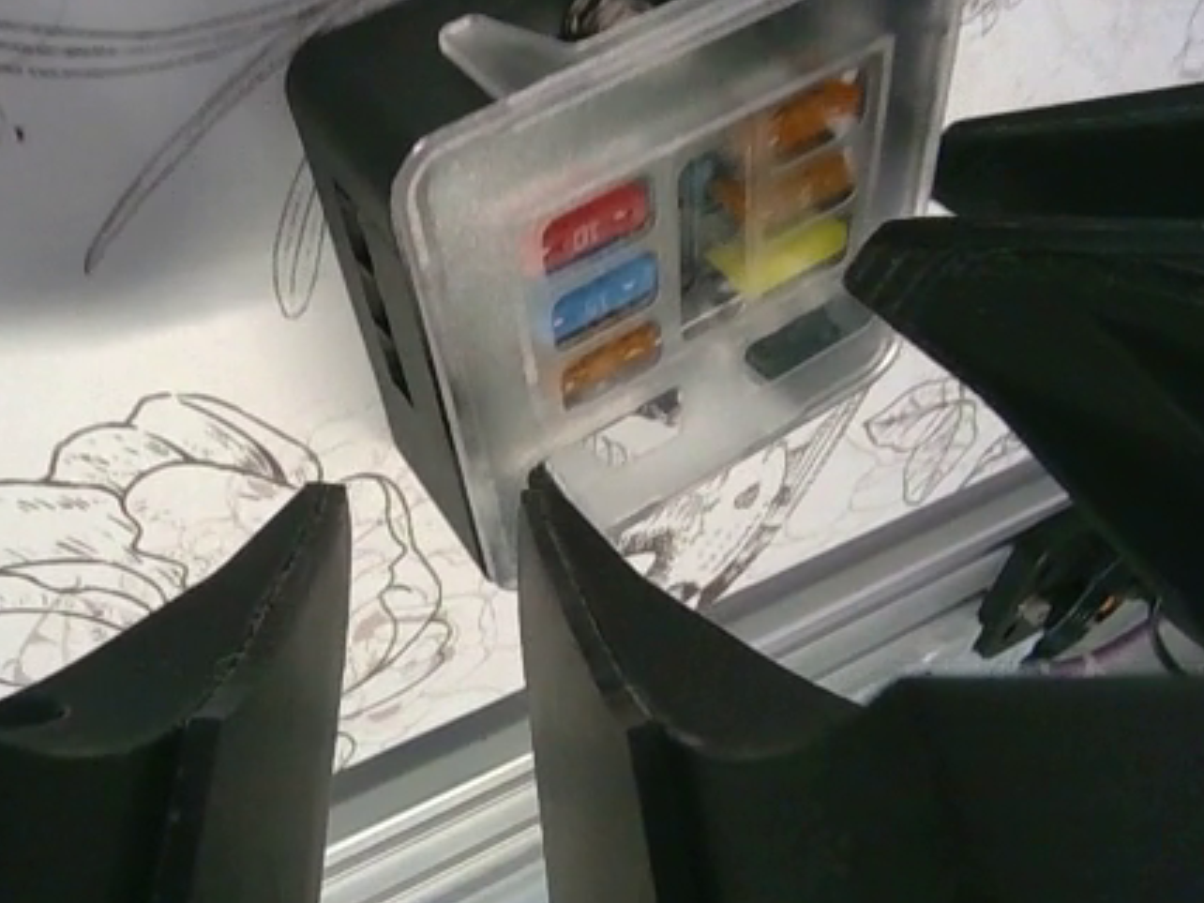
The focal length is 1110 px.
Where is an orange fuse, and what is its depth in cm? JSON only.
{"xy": [631, 350], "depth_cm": 15.8}
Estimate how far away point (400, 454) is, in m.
0.19
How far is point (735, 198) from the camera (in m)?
0.15
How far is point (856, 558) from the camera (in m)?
0.34
